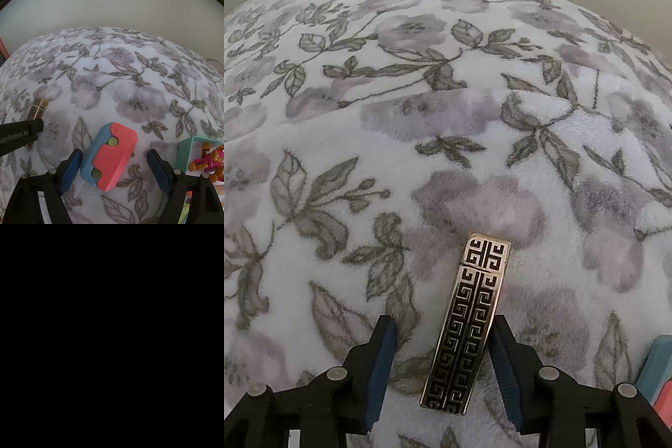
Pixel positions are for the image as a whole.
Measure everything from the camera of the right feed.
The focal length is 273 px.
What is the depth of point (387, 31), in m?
0.177
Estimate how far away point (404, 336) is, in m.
0.123
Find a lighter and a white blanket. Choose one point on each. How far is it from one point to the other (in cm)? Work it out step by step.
Lighter: pixel (466, 325), depth ≈ 11.3 cm
White blanket: pixel (395, 135), depth ≈ 14.3 cm
Difference across the image ≈ 10.4 cm
Depth difference = 14.3 − 11.3 = 3.0 cm
Distance = √(difference across the image² + depth difference²) = √(10.4² + 3.0²) = 10.8 cm
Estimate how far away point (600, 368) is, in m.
0.116
